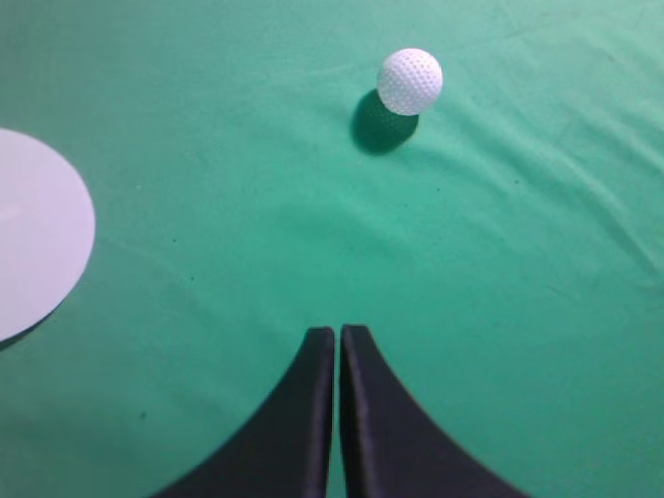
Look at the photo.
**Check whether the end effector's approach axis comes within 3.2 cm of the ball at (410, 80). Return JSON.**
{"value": false}

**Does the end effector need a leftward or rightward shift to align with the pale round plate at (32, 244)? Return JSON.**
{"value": "left"}

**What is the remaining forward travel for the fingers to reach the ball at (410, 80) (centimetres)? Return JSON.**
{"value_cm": 20.8}

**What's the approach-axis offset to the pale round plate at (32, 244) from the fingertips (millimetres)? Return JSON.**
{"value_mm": 149}

